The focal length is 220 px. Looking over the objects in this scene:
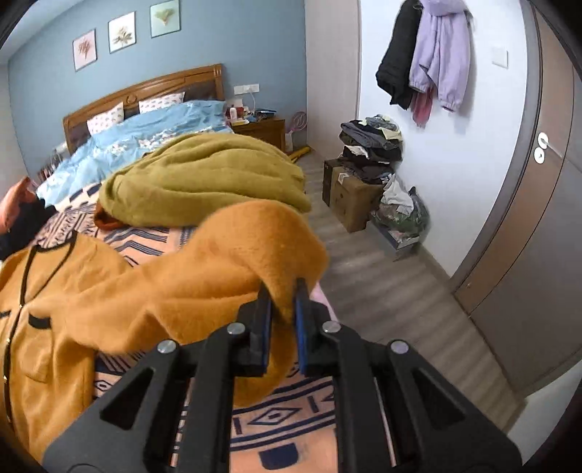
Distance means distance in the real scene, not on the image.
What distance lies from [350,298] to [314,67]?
205.6 centimetres

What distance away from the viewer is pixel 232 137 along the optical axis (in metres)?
0.429

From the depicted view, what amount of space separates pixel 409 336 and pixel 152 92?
2.641 metres

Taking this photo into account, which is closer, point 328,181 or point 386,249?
point 386,249

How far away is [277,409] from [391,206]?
3.984 feet

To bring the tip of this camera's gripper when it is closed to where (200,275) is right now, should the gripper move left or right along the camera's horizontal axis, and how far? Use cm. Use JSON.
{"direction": "left", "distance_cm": 5.5}

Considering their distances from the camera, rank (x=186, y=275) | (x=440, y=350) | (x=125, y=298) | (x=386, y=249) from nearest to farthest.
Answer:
1. (x=186, y=275)
2. (x=125, y=298)
3. (x=440, y=350)
4. (x=386, y=249)

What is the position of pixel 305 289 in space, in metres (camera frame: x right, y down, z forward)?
(0.011, 0.030, 0.106)

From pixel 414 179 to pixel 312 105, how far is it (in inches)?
56.73

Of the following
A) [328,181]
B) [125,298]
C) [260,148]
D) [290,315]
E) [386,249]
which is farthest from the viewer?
[328,181]

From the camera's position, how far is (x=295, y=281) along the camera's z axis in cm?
11.5

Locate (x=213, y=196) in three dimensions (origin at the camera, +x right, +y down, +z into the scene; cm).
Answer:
(-10.2, -4.8, 32.2)

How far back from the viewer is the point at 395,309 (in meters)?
0.968

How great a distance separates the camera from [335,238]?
137.9 centimetres

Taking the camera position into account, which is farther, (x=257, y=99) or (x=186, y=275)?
(x=257, y=99)

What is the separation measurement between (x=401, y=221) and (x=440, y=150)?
443 millimetres

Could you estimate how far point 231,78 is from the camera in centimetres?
180.2

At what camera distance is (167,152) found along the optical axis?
432 millimetres

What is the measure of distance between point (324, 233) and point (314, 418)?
4.303 ft

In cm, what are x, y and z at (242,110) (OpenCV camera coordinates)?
(-38.4, -114.1, 192.8)

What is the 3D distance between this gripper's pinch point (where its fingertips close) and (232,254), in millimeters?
38

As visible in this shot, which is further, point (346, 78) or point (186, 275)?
point (346, 78)

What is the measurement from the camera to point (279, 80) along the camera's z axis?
194.0 cm

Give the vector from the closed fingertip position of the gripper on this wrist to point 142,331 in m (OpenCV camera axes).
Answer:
(-0.105, 0.041, 0.001)

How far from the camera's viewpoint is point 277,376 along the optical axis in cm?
10.2

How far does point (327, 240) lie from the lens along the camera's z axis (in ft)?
4.501

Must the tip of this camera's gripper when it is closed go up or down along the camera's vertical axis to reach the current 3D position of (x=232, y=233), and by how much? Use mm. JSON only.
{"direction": "up", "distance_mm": 33}
